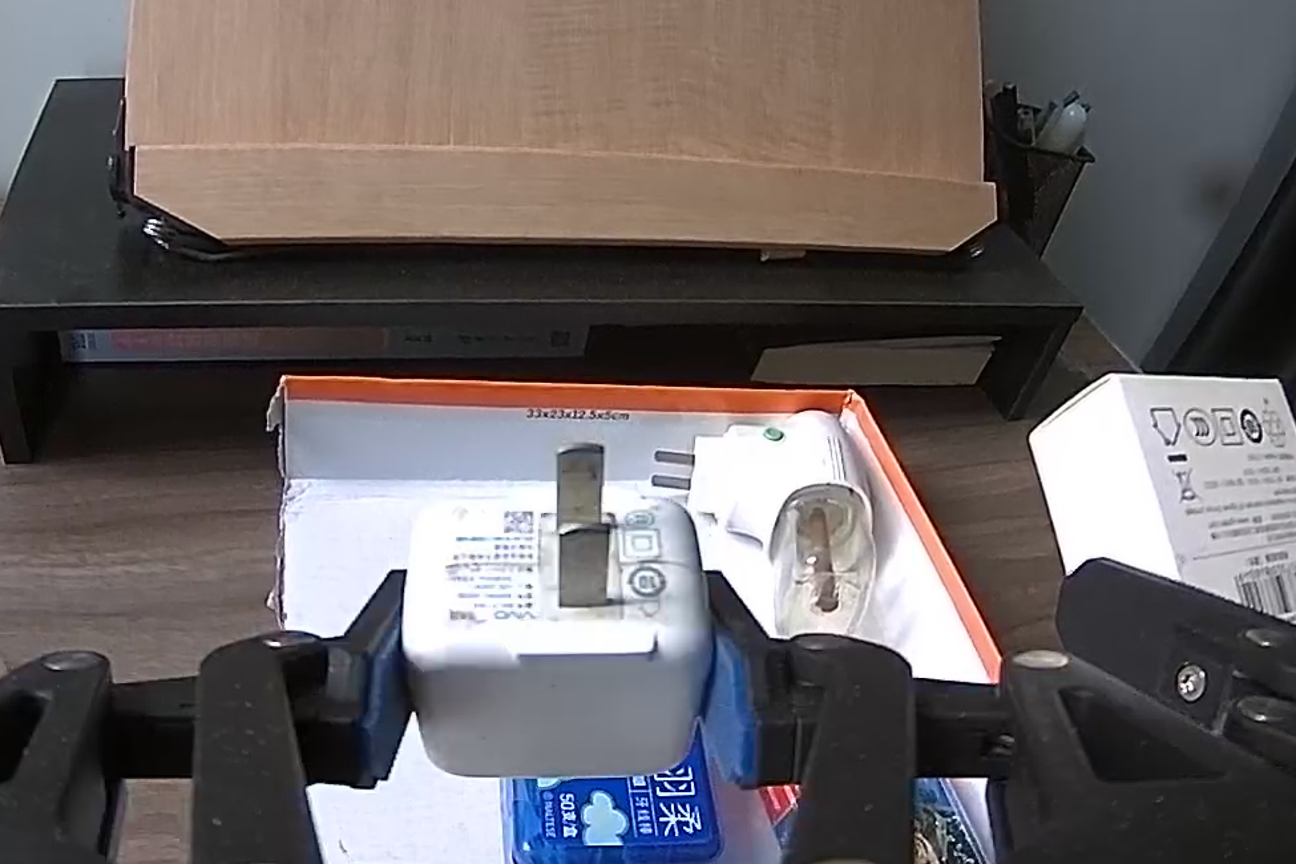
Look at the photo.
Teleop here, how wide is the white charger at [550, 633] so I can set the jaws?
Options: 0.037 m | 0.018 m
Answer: 0.037 m
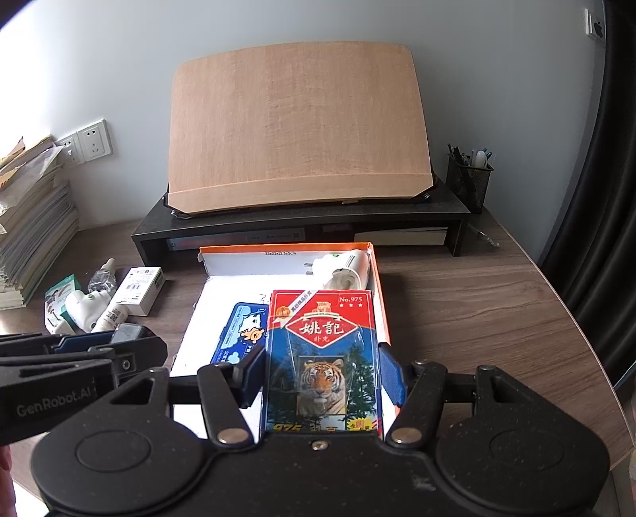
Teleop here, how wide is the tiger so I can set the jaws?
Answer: 0.020 m
